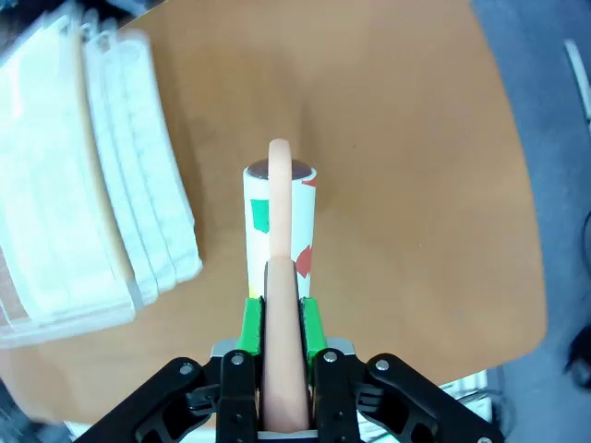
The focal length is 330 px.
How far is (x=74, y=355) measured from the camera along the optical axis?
49.9 cm

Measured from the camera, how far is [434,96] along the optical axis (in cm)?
31.9

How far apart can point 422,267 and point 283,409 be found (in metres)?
0.301

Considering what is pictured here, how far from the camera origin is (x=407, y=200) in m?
0.350

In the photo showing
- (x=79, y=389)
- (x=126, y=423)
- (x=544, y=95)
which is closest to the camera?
(x=126, y=423)

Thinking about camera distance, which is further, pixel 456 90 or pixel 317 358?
pixel 456 90

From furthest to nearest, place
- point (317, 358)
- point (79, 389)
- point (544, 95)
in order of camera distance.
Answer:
point (544, 95)
point (79, 389)
point (317, 358)

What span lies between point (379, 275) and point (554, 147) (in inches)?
32.11

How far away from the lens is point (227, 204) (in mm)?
382

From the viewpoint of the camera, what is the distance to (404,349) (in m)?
0.386

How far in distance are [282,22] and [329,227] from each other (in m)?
0.238

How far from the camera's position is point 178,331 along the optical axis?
1.431 feet

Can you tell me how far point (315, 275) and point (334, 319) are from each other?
61 millimetres

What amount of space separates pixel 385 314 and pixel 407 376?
28.7 cm

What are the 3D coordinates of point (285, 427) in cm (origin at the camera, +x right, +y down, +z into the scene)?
(-0.3, 6.5, 9.6)

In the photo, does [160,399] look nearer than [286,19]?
Yes

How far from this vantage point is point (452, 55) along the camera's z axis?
303 mm

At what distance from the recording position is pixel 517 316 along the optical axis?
1.157 feet

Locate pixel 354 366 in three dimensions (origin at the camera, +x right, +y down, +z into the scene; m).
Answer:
(0.022, 0.052, 0.116)

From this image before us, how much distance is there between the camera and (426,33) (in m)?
0.302

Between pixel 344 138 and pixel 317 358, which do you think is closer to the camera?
pixel 317 358

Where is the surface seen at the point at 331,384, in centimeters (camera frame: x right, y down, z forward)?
(1.2, 5.1, 10.1)

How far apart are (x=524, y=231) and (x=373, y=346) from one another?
0.233 meters
